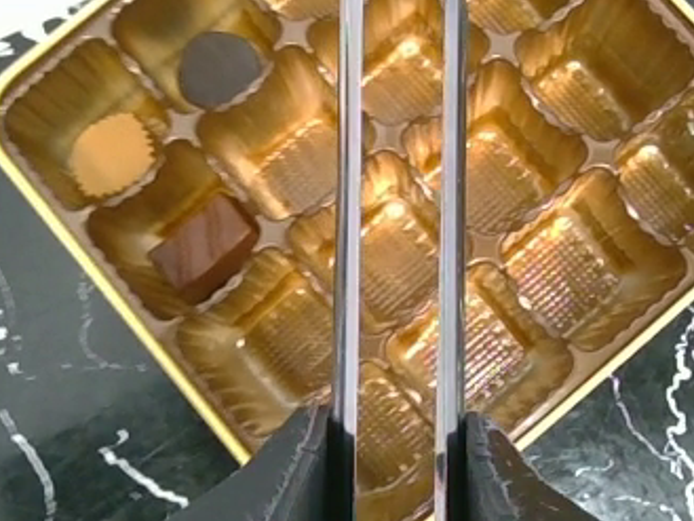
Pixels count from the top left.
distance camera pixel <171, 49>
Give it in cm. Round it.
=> The camera is 28 cm from pixel <171, 49>.
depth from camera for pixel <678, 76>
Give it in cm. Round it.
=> Pixel <678, 76> sits about 25 cm away.
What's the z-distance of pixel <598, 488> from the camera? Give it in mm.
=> Estimated at 265 mm.
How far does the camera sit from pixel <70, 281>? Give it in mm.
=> 300 mm or so.
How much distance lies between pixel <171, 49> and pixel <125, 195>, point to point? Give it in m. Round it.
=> About 0.06 m.
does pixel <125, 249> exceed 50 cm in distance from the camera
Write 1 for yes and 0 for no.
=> 0
